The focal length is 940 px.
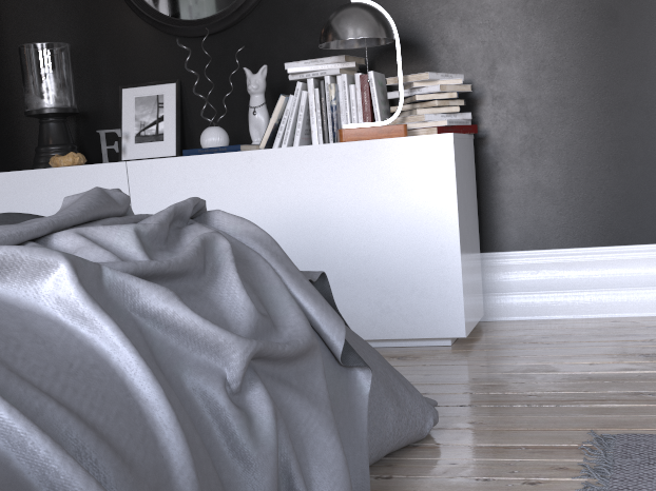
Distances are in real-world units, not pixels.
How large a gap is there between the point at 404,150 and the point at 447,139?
0.60 ft

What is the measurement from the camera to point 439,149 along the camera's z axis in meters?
3.80

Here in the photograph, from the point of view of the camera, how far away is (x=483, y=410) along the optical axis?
9.45 feet

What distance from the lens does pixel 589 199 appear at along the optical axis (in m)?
4.28

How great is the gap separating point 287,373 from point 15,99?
3.64 metres

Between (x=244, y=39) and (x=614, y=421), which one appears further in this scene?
(x=244, y=39)

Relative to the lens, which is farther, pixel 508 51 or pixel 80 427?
pixel 508 51

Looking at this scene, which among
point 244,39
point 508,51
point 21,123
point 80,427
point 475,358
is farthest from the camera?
point 21,123

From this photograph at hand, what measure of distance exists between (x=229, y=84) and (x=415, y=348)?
1.70 metres

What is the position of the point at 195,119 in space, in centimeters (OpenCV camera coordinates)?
(-67, -64, 481)

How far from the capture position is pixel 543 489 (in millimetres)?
2152

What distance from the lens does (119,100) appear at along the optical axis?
4873 millimetres

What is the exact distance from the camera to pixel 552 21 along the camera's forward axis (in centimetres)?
425

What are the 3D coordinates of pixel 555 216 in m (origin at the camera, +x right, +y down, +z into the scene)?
(1.05, -0.13, 4.33)

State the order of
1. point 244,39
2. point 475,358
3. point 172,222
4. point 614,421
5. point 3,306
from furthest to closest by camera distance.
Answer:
point 244,39, point 475,358, point 614,421, point 172,222, point 3,306

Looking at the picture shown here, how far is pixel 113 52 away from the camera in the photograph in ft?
16.1

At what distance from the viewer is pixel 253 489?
5.67ft

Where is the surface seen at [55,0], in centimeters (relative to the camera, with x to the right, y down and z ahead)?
(-141, -127, 497)

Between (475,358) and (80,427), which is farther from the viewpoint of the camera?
(475,358)

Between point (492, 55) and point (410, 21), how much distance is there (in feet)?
1.37

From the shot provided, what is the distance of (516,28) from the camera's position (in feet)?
14.1

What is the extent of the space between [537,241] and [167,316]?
2940mm

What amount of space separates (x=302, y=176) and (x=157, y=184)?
0.68 m
